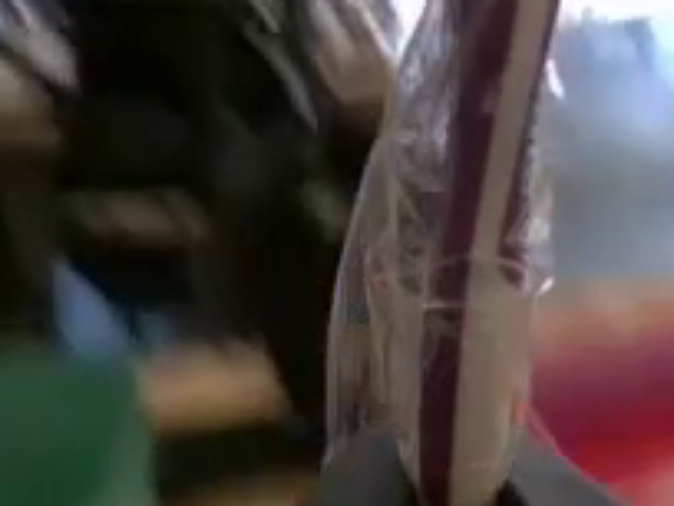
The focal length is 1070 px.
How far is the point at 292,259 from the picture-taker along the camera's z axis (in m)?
0.354

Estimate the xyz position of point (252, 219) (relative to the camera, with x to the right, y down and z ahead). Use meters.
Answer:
(-0.026, -0.010, 0.341)

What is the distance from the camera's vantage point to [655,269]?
2.787 metres

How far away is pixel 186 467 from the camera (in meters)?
0.684

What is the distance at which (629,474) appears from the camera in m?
0.620

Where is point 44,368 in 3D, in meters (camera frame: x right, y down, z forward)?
(-0.163, 0.065, 0.605)

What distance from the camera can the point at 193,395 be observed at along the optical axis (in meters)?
0.775

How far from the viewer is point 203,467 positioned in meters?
0.682

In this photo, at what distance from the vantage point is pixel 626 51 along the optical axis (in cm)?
383.7

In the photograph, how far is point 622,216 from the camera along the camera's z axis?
312.4cm

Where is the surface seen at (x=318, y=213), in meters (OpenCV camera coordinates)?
(-0.006, -0.013, 0.358)

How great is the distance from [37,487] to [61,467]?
19 millimetres

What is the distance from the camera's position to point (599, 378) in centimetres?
65.3
